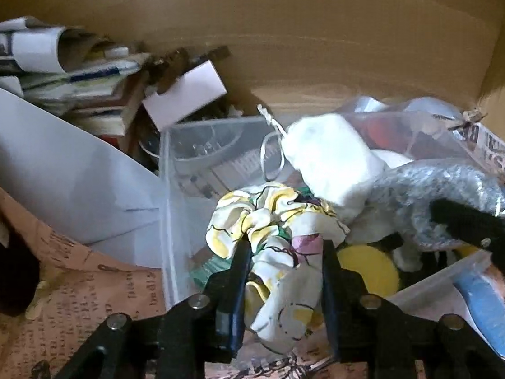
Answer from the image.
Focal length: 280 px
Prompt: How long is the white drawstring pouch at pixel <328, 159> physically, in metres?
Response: I'd guess 0.070 metres.

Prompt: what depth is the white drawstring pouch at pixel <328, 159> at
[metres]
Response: The depth is 0.183 metres.

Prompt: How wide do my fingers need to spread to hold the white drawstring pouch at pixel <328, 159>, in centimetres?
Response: I'd put it at 5.0 centimetres.

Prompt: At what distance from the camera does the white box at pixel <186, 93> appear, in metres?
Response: About 0.223 metres.

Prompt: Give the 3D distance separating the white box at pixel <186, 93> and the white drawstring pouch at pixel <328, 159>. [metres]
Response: Around 0.137 metres, point to point.

